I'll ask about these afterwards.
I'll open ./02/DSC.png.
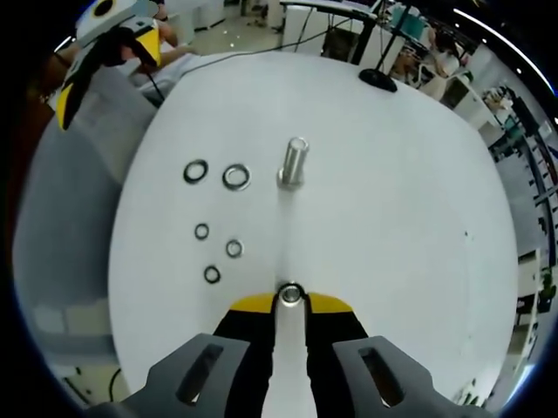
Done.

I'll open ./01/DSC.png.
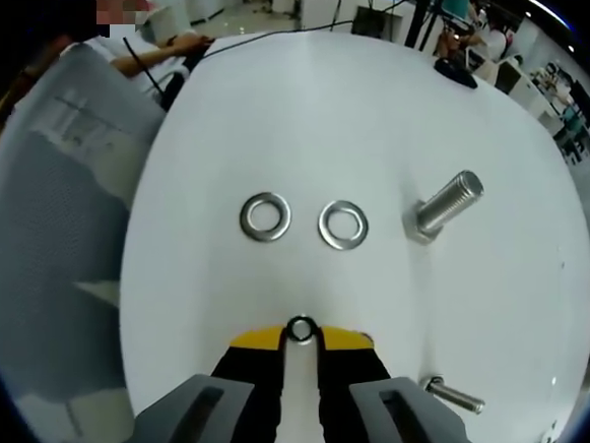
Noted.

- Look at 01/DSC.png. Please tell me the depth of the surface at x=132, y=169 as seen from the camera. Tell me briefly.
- The depth is 173mm.
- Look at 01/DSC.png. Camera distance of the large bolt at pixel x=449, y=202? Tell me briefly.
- Around 101mm.
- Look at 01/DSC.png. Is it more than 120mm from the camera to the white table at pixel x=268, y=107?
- Yes
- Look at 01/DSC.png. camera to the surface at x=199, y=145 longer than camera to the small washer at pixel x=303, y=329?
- Yes
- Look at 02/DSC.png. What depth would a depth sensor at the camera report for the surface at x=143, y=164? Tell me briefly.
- 205mm from the camera.
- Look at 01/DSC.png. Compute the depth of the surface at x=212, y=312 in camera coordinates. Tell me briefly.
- The camera is 124mm from the surface at x=212, y=312.
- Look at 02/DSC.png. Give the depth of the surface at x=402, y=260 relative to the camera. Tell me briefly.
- 196mm or so.
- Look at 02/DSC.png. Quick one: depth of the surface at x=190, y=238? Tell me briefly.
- The surface at x=190, y=238 sits about 181mm away.
